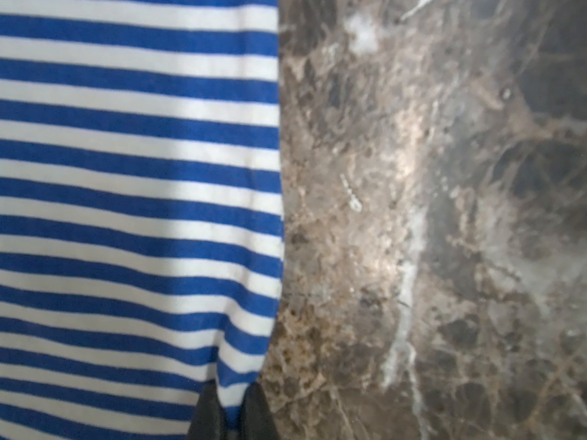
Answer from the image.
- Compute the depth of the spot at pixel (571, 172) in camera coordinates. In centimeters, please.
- 9.1cm
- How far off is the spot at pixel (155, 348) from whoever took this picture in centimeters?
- 8.9cm
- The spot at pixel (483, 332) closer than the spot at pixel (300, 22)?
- nope
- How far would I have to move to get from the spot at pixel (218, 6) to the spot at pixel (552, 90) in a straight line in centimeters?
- 7.7cm
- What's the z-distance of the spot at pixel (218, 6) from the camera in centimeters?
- 7.3cm
